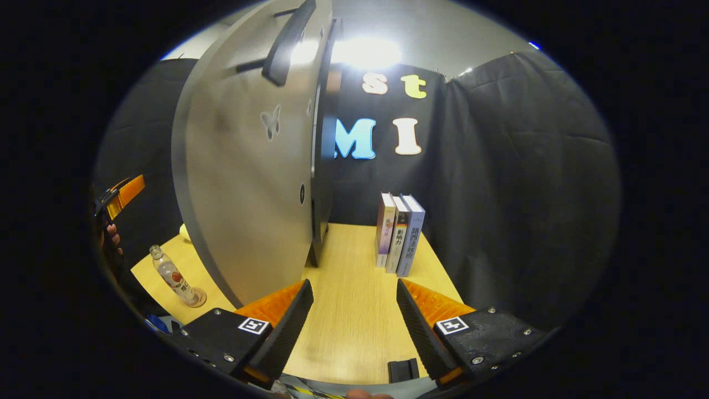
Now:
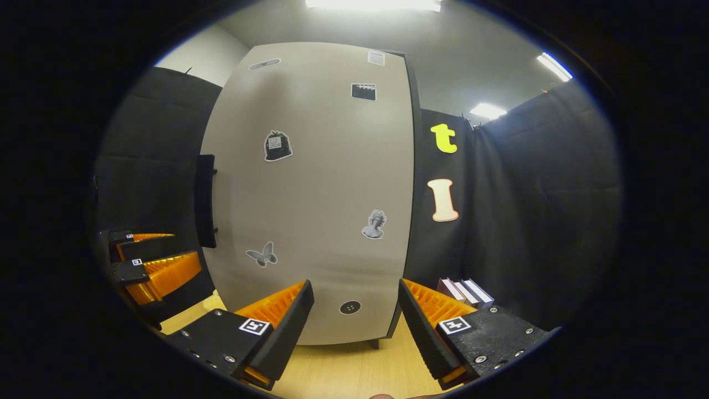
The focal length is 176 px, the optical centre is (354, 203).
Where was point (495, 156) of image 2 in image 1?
[464, 102]
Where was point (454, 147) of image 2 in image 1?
[423, 94]
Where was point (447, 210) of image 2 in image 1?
[411, 145]
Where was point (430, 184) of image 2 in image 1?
[394, 122]
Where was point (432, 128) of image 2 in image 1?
[402, 78]
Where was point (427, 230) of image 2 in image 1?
[388, 161]
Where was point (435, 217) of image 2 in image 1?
[398, 150]
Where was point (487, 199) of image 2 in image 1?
[453, 139]
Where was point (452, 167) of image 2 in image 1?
[420, 110]
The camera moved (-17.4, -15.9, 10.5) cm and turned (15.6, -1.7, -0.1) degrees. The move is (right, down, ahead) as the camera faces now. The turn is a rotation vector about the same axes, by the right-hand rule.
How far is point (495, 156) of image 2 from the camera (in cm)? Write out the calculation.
Same point in image 1: (464, 102)
Lens distortion: too large to triangulate
Estimated depth ≈ 82.5 cm
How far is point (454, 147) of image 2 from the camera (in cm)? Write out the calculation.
Same point in image 1: (423, 94)
Lens distortion: too large to triangulate
Estimated depth ≈ 106.0 cm
